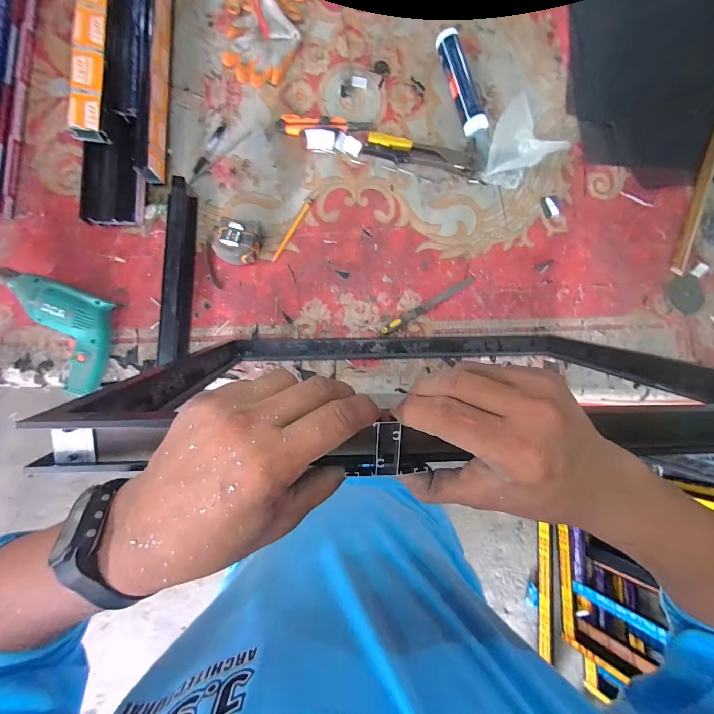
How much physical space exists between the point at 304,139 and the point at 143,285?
44.0 cm

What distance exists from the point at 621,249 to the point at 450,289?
0.399 m

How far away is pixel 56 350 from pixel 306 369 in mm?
465

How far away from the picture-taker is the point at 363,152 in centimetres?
69.2

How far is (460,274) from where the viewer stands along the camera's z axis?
69.0 centimetres

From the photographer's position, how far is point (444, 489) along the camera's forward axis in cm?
21.3

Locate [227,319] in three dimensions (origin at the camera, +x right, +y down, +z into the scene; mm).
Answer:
(-251, -72, 633)

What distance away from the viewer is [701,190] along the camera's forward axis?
0.748 metres

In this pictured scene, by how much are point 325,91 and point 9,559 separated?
34.29 inches

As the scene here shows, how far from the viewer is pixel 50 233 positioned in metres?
0.622

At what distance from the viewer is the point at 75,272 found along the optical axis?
62.1cm

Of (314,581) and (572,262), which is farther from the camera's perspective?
(572,262)

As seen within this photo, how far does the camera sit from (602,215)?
72.6cm

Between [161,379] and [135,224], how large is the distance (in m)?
0.443

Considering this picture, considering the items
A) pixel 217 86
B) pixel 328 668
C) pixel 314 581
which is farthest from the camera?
pixel 217 86

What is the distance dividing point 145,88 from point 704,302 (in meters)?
1.223

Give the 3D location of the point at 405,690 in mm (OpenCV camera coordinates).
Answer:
(27, 189, 185)

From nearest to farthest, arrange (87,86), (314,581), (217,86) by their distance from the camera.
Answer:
(314,581)
(87,86)
(217,86)

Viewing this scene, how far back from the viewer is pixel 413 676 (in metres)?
0.193

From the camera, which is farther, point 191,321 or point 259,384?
point 191,321

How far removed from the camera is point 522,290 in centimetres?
68.8

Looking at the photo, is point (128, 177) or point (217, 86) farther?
point (217, 86)

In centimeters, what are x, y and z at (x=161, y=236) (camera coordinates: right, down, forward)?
(-38.1, -23.6, 63.7)
